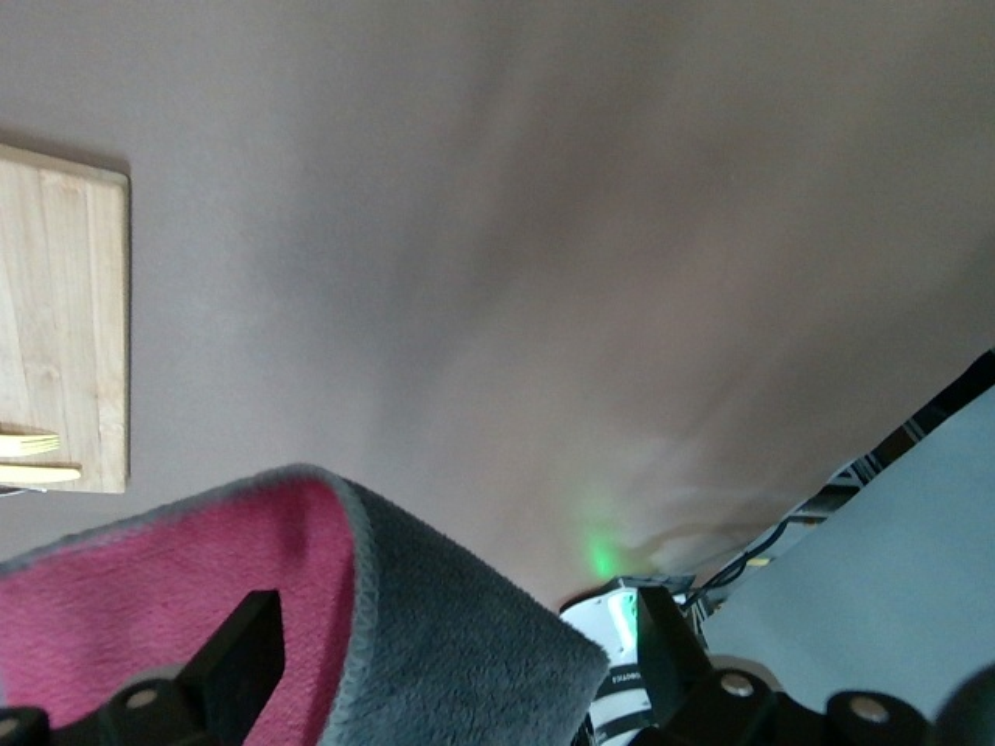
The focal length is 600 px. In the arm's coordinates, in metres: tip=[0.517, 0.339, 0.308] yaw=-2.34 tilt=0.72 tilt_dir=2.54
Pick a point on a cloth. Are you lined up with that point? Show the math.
Cloth: pixel (437, 623)
Where the gripper would land if it went straight down: (403, 112)
Offset right in the picture: about -0.007 m (as if seen from straight overhead; perspective puts the point's pixel right of the landing spot)
Offset up in the picture: about -0.004 m
Picture right, in the arm's axes = (cos(yaw), sin(yaw)) = (cos(-2.34), sin(-2.34)) = (-0.696, -0.718)
Picture up, in the arm's axes = (-sin(yaw), cos(yaw)) = (0.718, -0.696)
Move = offset right * picture right + offset up * picture up = -0.007 * (-0.696, -0.718) + (-0.004) * (0.718, -0.696) = (0.002, 0.008) m
New position = tip + move = (0.517, 0.339) + (0.002, 0.008) = (0.519, 0.347) m
Distance to move = sqrt(0.002^2 + 0.008^2) = 0.008 m
Lined up (within 0.02 m)? 0.008 < 0.02, so yes
